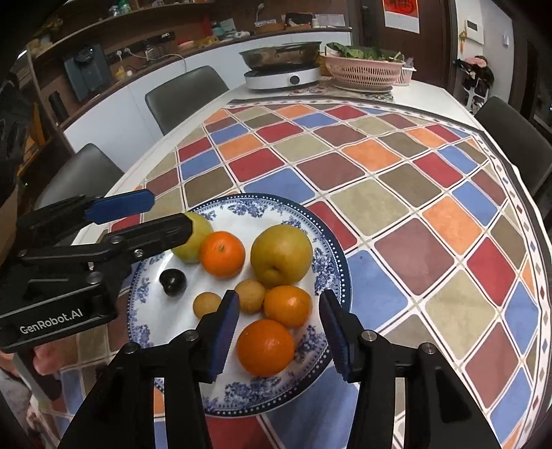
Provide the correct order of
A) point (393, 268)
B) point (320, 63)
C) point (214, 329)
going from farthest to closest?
point (320, 63) → point (393, 268) → point (214, 329)

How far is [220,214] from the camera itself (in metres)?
0.231

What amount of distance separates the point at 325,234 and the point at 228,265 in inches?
3.47

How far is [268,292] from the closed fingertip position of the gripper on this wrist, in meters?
0.023

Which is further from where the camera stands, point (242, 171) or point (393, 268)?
point (242, 171)

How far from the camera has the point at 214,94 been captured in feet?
2.352

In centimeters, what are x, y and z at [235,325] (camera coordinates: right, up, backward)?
(-2.4, -4.8, -10.9)

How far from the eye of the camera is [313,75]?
49.2cm

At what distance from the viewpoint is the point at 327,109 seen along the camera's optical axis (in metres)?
0.390

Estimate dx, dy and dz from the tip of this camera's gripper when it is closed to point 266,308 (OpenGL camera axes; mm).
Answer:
(-10, -13, -14)

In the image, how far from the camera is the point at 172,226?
105 millimetres

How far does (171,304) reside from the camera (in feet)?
0.593

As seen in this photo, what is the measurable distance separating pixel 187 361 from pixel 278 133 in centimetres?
36.7

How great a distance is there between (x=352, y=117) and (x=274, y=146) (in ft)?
0.590

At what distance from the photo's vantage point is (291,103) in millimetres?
438

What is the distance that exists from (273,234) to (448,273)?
0.558 feet

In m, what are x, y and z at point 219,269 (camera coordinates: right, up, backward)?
(-0.050, -0.027, -0.172)

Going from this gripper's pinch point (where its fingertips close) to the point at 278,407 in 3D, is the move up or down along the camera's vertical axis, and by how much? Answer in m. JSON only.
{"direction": "down", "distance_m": 0.088}

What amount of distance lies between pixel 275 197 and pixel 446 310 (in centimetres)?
20.5

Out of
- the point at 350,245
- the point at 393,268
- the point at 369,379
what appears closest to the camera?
the point at 369,379

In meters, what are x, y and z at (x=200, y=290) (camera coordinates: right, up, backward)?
(-0.074, -0.049, -0.186)

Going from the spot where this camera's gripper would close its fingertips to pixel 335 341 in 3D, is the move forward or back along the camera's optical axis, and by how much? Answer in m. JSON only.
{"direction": "back", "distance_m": 0.045}

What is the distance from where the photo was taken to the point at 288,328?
0.449 ft

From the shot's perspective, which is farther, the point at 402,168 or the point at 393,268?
the point at 402,168

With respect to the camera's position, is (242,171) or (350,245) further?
(242,171)

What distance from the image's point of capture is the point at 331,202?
22.6 centimetres

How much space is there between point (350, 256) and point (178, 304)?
0.167m
